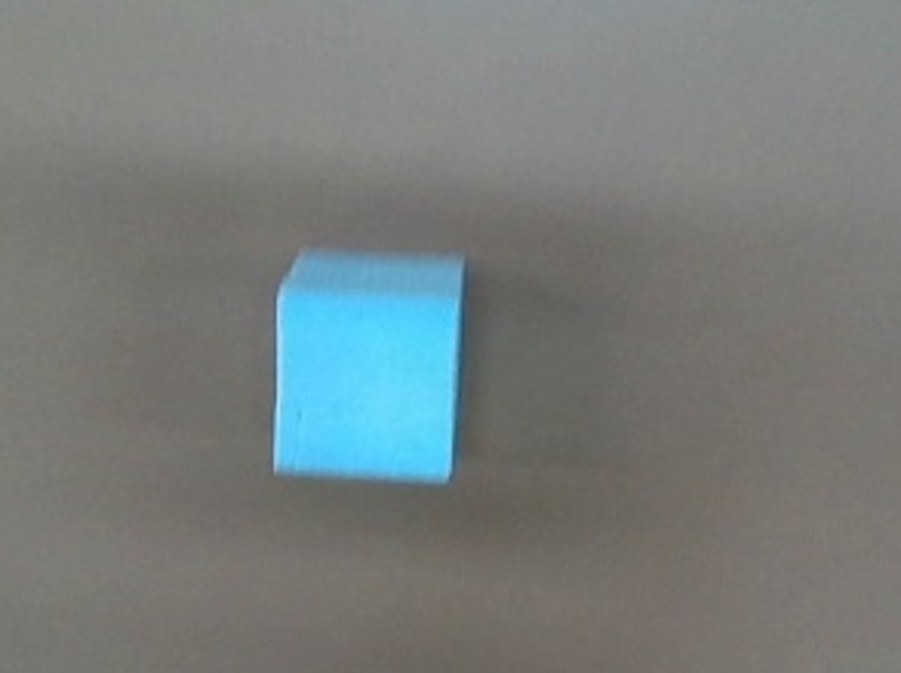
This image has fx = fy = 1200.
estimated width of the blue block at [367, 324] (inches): 2
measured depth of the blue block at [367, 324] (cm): 37
